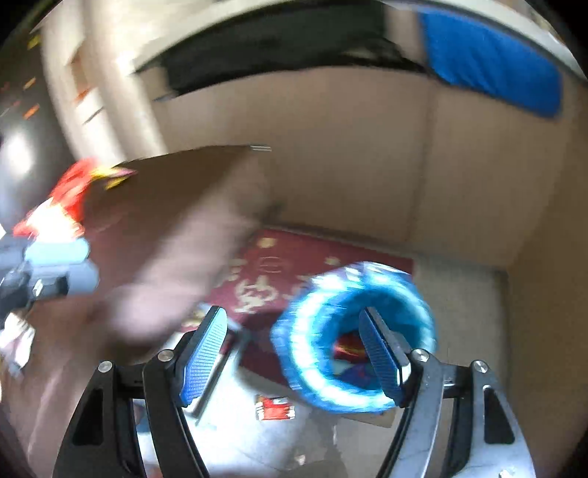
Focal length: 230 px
I'm wondering how far the small red wrapper @ (275, 407) is from the red mat @ (289, 272). -> 44.1 cm.
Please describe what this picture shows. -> The picture shows a two-fingered gripper with blue pads above a floor, facing a bin lined with a blue plastic bag beside a dark red patterned mat, with a brown surface on the left.
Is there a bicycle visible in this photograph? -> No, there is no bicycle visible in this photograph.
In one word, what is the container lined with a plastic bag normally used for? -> Waste
what depth is the red mat @ (289, 272) at -> 77.1 cm.
